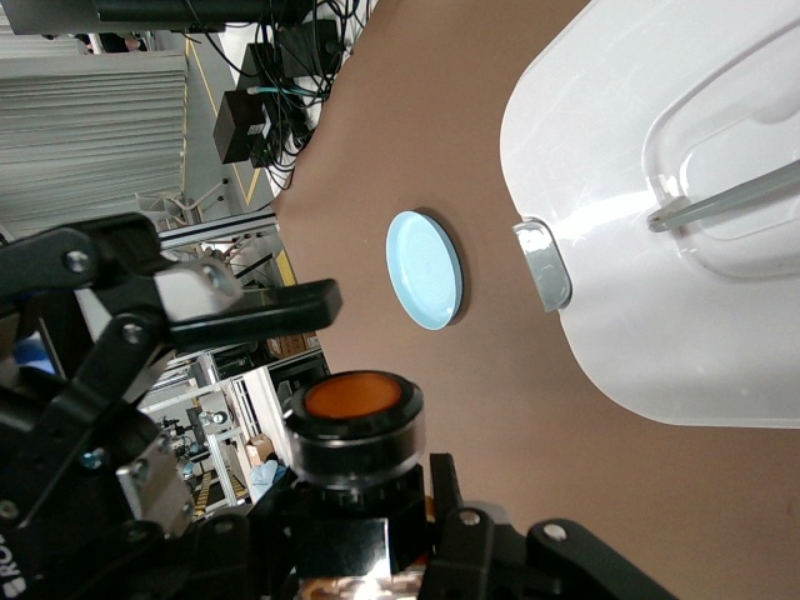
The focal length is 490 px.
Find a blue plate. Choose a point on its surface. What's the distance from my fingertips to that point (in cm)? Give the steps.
Where the fingertips would meet: pixel (371, 478), depth ≈ 16.4 cm
Blue plate: pixel (423, 263), depth ≈ 74.6 cm
Ahead = object depth - fingertip depth = 74.6 - 16.4 = 58.2 cm
Right of the fingertips ≈ 4.2 cm
Down from the fingertips ≈ -12.0 cm
Distance = √(ahead² + right² + down²) = √(58.2² + 4.2² + (-12.0)²) = 59.6 cm
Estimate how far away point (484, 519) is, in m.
0.114
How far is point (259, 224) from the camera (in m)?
1.310
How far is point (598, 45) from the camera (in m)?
0.255
